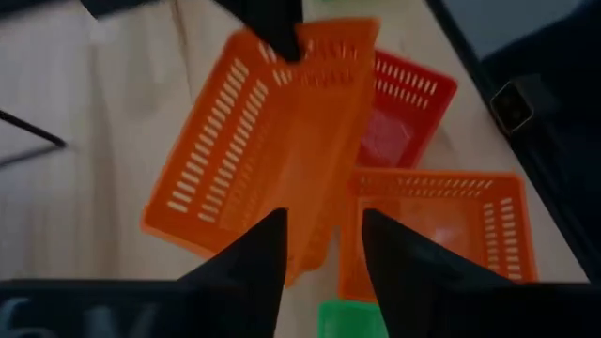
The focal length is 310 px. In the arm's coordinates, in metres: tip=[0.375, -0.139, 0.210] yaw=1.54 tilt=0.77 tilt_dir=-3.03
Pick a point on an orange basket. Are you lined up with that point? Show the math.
Orange basket: pixel (462, 207)
Spot straight below the gripper: (342, 276)
Gap right in the picture ≈ 0.129 m
Gap up in the picture ≈ 0.068 m
Picture right, in the arm's axes = (cos(yaw), sin(yaw)) = (cos(1.54), sin(1.54)) = (0.031, 1.000)
Picture up, in the arm's axes = (-sin(yaw), cos(yaw)) = (-1.000, 0.031)
Move = gap right × picture right + gap up × picture up = 0.129 × (0.031, 1.000) + 0.068 × (-1.000, 0.031) = (-0.064, 0.131) m
New position = tip + move = (0.375, -0.139) + (-0.064, 0.131) = (0.311, -0.008) m
Length of the move = √((-0.064)² + 0.131²) = 0.146 m
Lined up (within 0.02 m)? 0.146 ≥ 0.02, so no
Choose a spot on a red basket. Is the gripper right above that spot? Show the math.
Red basket: pixel (416, 90)
Spot straight below the gripper: (342, 276)
Gap right in the picture ≈ 0.092 m
Gap up in the picture ≈ 0.192 m
Picture right, in the arm's axes = (cos(yaw), sin(yaw)) = (cos(1.54), sin(1.54)) = (0.031, 1.000)
Picture up, in the arm's axes = (-sin(yaw), cos(yaw)) = (-1.000, 0.031)
Move = gap right × picture right + gap up × picture up = 0.092 × (0.031, 1.000) + 0.192 × (-1.000, 0.031) = (-0.189, 0.098) m
New position = tip + move = (0.375, -0.139) + (-0.189, 0.098) = (0.186, -0.041) m
Length of the move = √((-0.189)² + 0.098²) = 0.213 m
Lined up (within 0.02 m)? 0.213 ≥ 0.02, so no
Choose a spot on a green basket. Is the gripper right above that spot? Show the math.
Green basket: pixel (351, 319)
Spot straight below the gripper: (342, 276)
Gap right in the picture ≈ 0.007 m
Gap up in the picture ≈ -0.039 m
Picture right, in the arm's axes = (cos(yaw), sin(yaw)) = (cos(1.54), sin(1.54)) = (0.031, 1.000)
Picture up, in the arm's axes = (-sin(yaw), cos(yaw)) = (-1.000, 0.031)
Move = gap right × picture right + gap up × picture up = 0.007 × (0.031, 1.000) + (-0.039) × (-1.000, 0.031) = (0.039, 0.006) m
New position = tip + move = (0.375, -0.139) + (0.039, 0.006) = (0.414, -0.133) m
Length of the move = √(0.039² + 0.006²) = 0.039 m
Lined up (within 0.02 m)? 0.039 ≥ 0.02, so no
